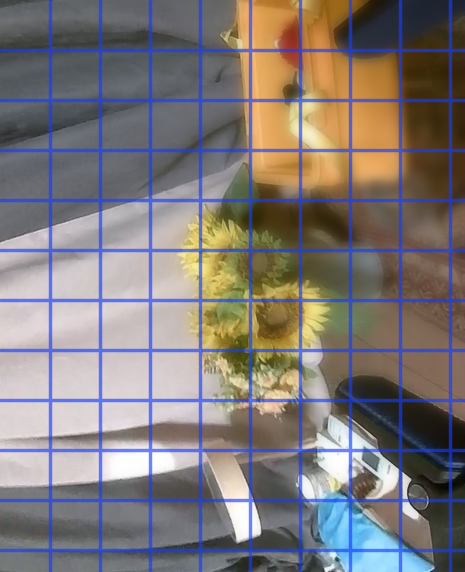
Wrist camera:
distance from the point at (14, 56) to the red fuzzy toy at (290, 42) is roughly 411 mm
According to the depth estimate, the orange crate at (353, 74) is 382 mm from the camera.
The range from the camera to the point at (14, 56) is 434 mm.
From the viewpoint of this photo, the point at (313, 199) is 667 mm away.
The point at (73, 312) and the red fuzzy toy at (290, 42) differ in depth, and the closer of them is the red fuzzy toy at (290, 42).
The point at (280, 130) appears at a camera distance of 537 mm.
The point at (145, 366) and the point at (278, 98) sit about 461 mm from each other.
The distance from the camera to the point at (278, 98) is 519 mm.
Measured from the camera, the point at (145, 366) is 595 mm away.
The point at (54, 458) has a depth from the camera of 591 mm.
